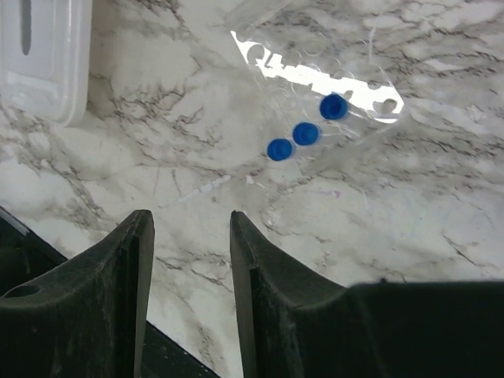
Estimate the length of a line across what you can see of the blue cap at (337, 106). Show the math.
True size ≈ 1.4 cm
Edges: (319, 106), (347, 106)
Size in pixels = 347 - 319 = 28 px
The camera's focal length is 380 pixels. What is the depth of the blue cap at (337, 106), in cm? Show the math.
Distance = focal length × true size / size in pixels = 380 × 1.4 / 28 = 19.0 cm
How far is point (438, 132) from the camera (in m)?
0.243
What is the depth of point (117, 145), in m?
0.389
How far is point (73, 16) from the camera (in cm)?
32.2
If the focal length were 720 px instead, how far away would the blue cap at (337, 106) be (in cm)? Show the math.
Distance = focal length × true size / size in pixels = 720 × 1.4 / 28 = 36.0 cm
